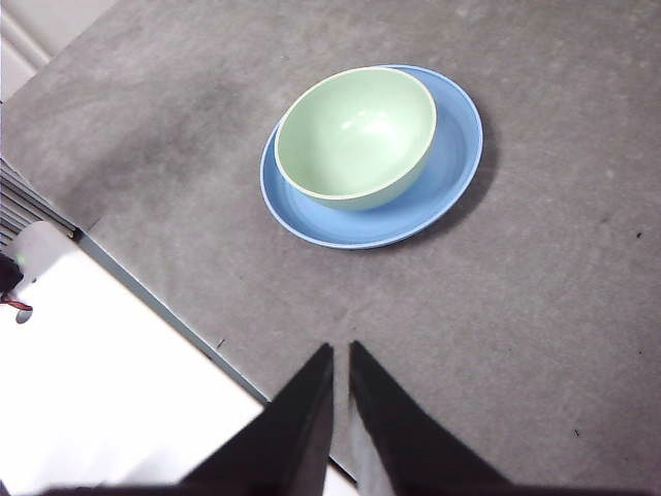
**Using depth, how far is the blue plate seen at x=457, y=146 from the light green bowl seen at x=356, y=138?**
approximately 9.2 centimeters

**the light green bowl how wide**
approximately 12.9 centimeters

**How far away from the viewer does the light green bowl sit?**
approximately 43.1 centimeters

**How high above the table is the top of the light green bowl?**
approximately 6.1 centimeters

